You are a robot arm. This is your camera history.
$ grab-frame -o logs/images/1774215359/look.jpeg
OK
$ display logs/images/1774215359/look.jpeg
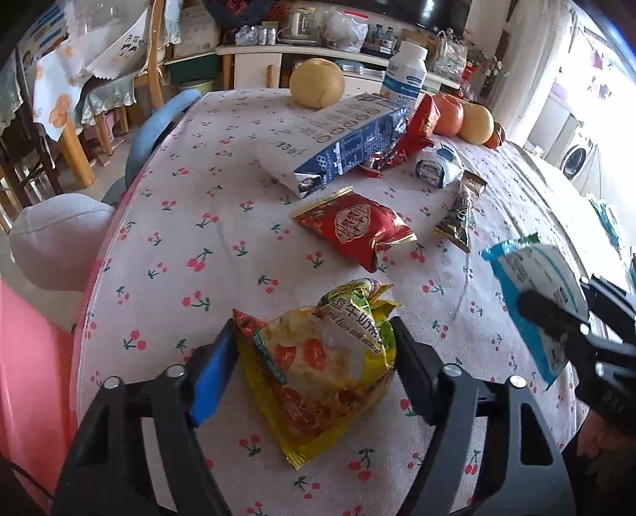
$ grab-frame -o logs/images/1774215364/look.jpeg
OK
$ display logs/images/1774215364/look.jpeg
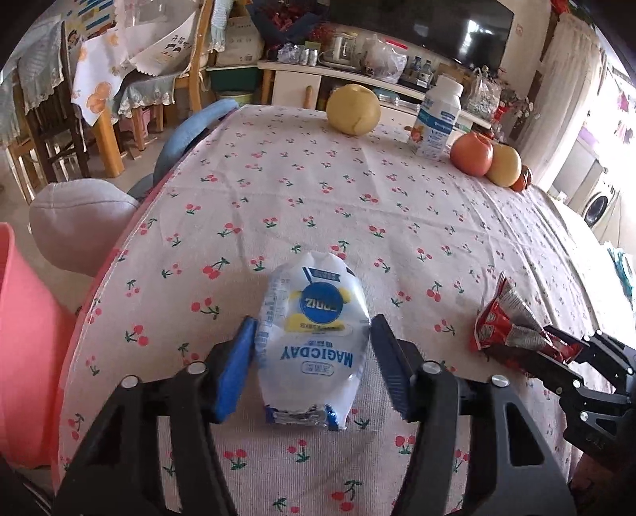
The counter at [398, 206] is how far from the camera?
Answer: Estimated at 221 millimeters.
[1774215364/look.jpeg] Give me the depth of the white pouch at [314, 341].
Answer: Somewhere near 105 millimeters.
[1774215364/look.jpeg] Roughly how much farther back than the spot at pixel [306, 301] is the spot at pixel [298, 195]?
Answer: 87 millimeters behind.
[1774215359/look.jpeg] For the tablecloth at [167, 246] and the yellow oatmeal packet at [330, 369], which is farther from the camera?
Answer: The tablecloth is more distant.
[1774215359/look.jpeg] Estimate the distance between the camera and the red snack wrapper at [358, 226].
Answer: That's 142 millimeters.
